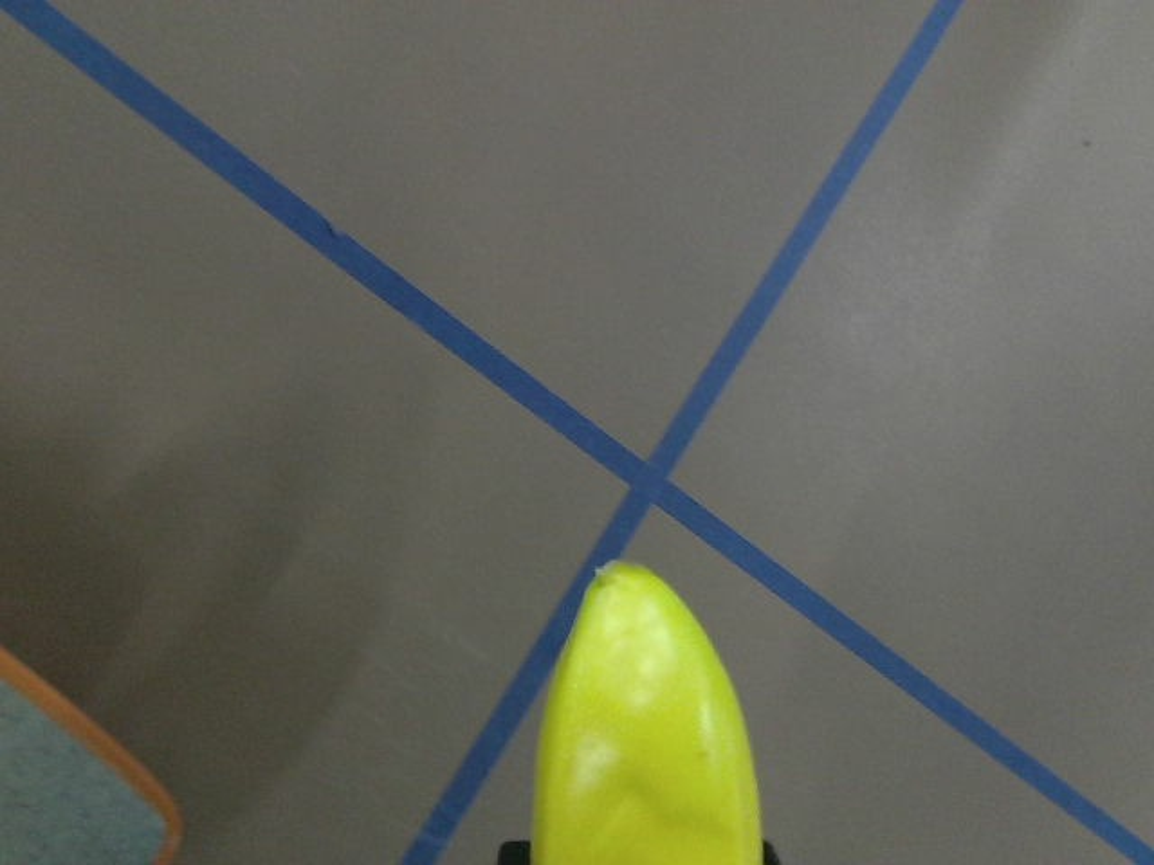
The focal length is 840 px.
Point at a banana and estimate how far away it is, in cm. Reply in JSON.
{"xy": [646, 783], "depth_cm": 13.7}
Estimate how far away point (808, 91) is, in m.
0.33
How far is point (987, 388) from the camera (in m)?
0.35
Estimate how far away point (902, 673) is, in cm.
33.1
